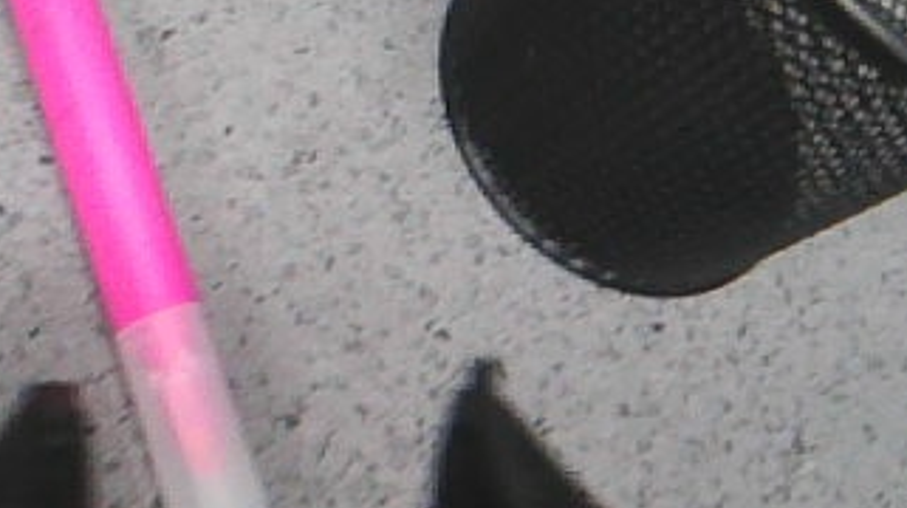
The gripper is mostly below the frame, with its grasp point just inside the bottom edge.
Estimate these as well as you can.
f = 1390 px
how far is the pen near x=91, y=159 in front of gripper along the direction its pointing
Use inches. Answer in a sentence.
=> In the pointing direction, the distance still to close between the jaws and the pen near x=91, y=159 is 4.6 inches.
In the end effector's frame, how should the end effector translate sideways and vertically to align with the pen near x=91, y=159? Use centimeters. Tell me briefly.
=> Shift 2.8 centimeters left and 2.0 centimeters down.
